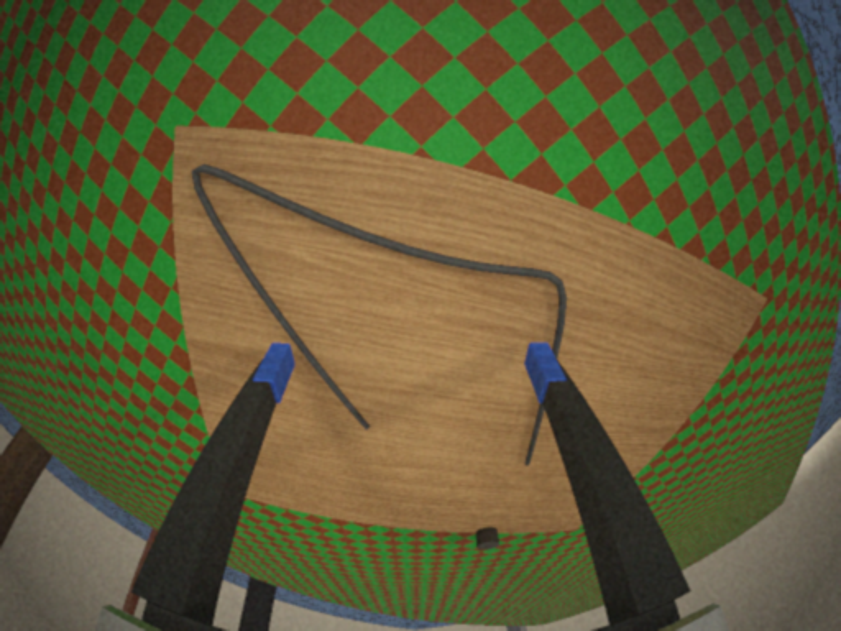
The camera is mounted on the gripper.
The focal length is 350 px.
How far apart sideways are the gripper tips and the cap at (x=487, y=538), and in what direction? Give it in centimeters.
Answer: Right 5.8 centimeters
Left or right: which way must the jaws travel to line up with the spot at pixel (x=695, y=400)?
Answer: Right
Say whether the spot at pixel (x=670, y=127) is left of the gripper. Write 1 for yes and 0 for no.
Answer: 0
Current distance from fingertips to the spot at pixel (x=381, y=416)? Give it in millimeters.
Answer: 49 millimeters
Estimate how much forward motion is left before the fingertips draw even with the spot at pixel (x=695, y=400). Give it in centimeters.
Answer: 0.5 centimeters
